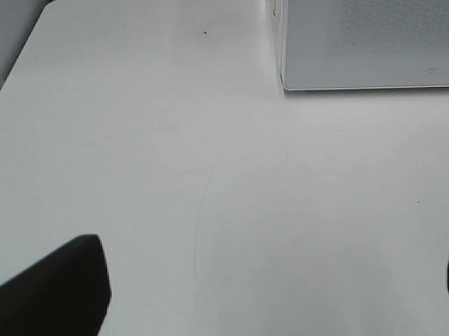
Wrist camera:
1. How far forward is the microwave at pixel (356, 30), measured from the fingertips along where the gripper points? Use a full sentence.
Only counting the approach direction, the microwave is forward of the fingertip plane by 38.8 centimetres.
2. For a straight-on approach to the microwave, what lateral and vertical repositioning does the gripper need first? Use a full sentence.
Along its own axes, the gripper should go toward the microwave by 8.8 centimetres right and 4.1 centimetres up.
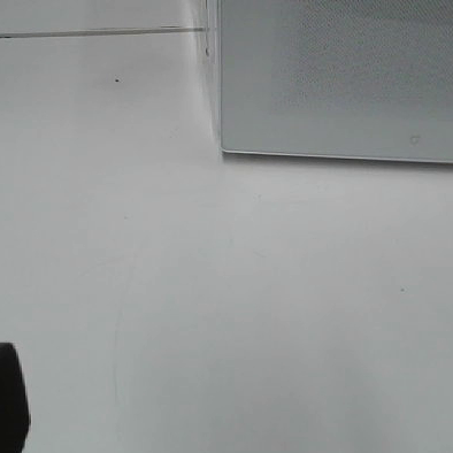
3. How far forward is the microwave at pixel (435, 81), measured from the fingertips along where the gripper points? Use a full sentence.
Only counting the approach direction, the microwave is forward of the fingertip plane by 41.3 centimetres.
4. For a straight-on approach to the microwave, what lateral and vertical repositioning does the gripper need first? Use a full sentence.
Along its own axes, the gripper should go toward the microwave by 16.6 centimetres right and 3.4 centimetres up.
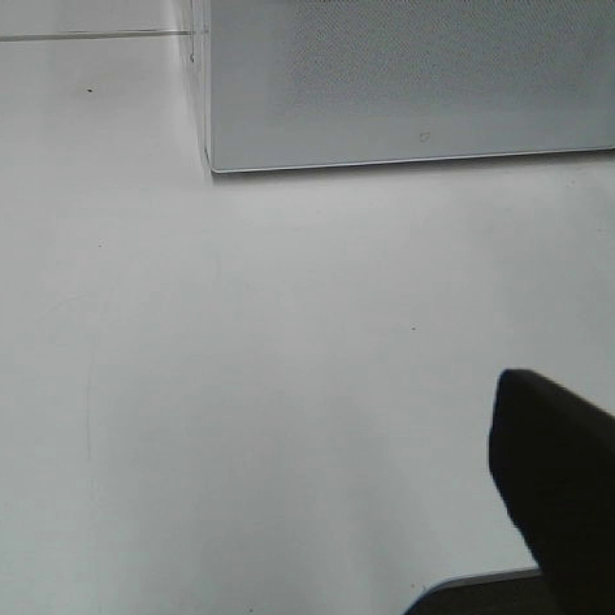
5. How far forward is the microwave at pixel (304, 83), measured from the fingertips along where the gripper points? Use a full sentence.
Only counting the approach direction, the microwave is forward of the fingertip plane by 39.6 centimetres.
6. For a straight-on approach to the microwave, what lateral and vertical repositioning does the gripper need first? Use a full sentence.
Along its own axes, the gripper should go toward the microwave by 5.3 centimetres right and 4.2 centimetres up.
